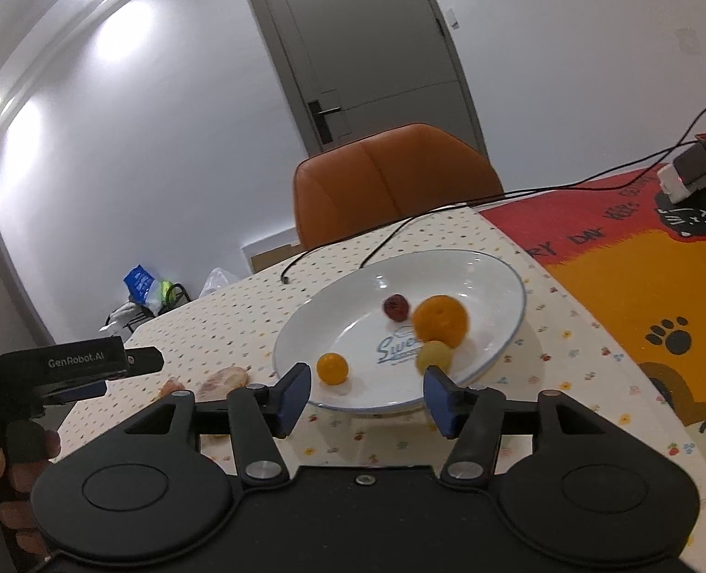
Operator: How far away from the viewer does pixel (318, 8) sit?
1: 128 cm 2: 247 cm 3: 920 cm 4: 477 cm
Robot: 1
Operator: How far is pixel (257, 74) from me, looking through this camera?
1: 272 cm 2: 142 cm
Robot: 2
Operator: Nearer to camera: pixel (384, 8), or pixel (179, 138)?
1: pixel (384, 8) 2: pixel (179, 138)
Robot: 1
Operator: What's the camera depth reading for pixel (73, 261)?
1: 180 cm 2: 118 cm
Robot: 1
